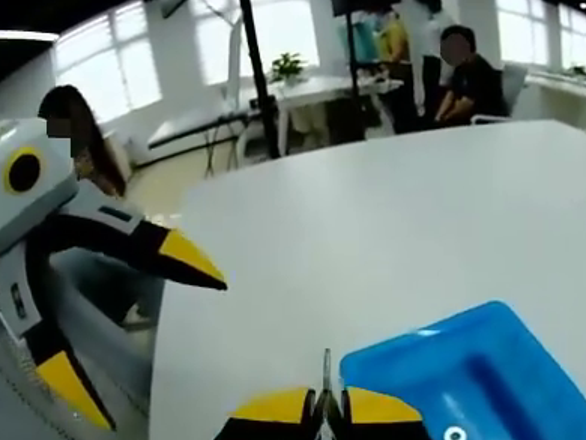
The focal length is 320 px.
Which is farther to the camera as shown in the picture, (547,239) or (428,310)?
(547,239)

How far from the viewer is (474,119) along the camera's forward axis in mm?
1604

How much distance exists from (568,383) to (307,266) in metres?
0.277

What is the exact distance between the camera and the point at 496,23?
2.784 meters

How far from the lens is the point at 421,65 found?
2.203 meters

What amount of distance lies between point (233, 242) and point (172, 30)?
3926 millimetres

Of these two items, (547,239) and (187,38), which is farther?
(187,38)

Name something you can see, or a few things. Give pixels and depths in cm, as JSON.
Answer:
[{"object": "washer", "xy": [454, 434], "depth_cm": 15.1}]

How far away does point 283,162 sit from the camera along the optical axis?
0.685 meters

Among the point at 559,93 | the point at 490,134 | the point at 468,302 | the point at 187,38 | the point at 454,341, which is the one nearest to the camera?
the point at 454,341

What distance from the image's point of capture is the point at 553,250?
0.278 metres

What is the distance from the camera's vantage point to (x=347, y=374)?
166mm

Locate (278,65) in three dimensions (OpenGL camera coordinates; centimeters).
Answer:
(-16.0, 144.9, -274.0)

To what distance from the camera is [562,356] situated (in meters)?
0.170

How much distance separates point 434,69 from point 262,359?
2.402 metres

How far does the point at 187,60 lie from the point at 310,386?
13.226ft

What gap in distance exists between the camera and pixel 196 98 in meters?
3.618

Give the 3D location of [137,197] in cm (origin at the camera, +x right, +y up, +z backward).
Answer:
(-155.6, 23.5, -291.4)
